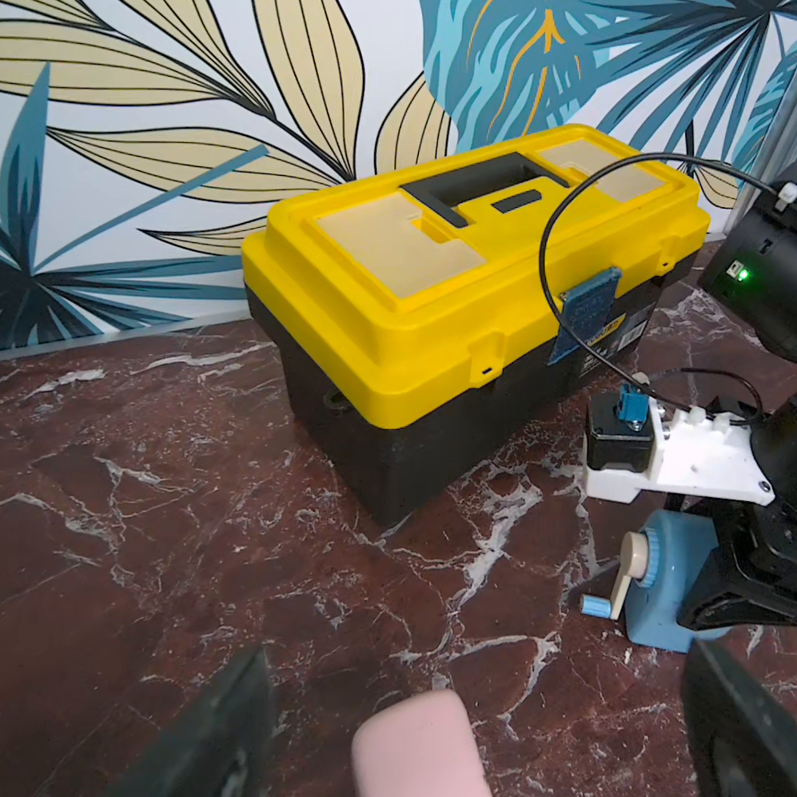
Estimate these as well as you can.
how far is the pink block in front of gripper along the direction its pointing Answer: The pink block: 65 millimetres.
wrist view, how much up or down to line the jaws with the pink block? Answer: Move 172 millimetres down.
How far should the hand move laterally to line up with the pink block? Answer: Looks like 24 millimetres left.
